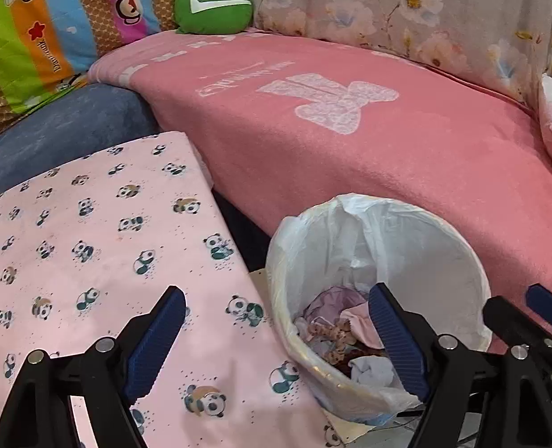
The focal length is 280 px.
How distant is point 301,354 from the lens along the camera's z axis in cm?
20.2

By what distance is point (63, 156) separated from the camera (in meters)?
0.52

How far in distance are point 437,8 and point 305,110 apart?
653 mm

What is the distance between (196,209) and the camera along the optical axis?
1.067ft

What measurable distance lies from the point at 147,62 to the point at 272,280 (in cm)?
77.1

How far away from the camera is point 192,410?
17.7 cm

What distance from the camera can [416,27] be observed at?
24.48 inches

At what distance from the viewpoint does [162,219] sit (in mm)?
313

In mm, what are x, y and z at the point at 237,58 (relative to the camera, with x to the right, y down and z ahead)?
(-106, -444, 641)

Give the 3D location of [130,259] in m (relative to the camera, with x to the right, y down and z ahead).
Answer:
(-0.160, 0.040, 0.271)

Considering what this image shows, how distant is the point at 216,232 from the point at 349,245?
176 mm

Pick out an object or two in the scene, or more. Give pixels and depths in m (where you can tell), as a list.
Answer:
- round white bin [454,247]: 0.291 m
- striped monkey-print pillow [16,23]
- pink blanket [383,144]: 0.366 m
- pink panda-print cloth [83,278]: 0.250 m
- green round cushion [213,6]: 0.861 m

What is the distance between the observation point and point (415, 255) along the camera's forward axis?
35.0 centimetres

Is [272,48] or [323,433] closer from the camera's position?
[323,433]

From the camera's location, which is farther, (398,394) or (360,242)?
(360,242)

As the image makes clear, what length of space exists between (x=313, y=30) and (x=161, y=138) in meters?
0.82

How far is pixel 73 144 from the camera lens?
0.54m

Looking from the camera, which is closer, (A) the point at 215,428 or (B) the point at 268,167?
(A) the point at 215,428
